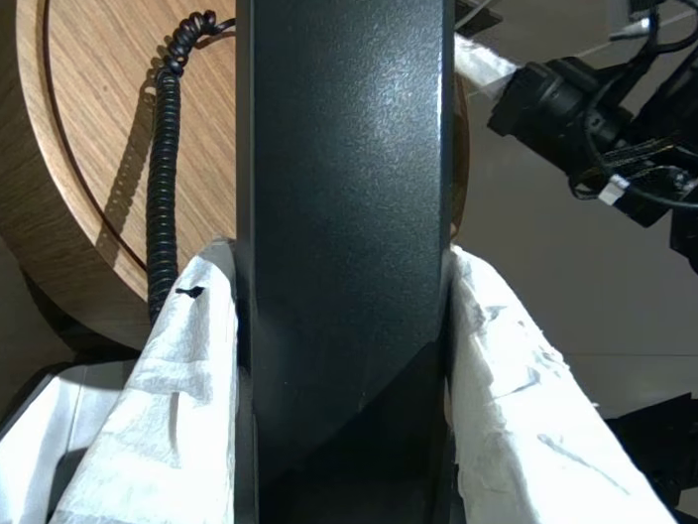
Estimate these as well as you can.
**Give me the depth of pixel (261, 131). A rough figure will do.**
~91 millimeters.

**Can you tell how far the phone handset located at (341, 127) is from the camera? A rough figure will do.**
~93 millimeters.

**How far is it from the phone handset located at (341, 127) over to pixel (342, 310)? A rough figure will do.**
~26 millimeters.

**How far away from the viewer does pixel (164, 441) sit? A rough figure will do.**
~65 millimeters.

**Estimate how far from the lens pixel (430, 264) is. A rough figure will do.**
~95 millimeters.

**Work out how far pixel (73, 30) is from the camera's viewpoint. A rough figure will do.**
~396 millimeters.

**Depth-wise, which is further back, pixel (342, 310) or pixel (580, 230)?**
Pixel (580, 230).

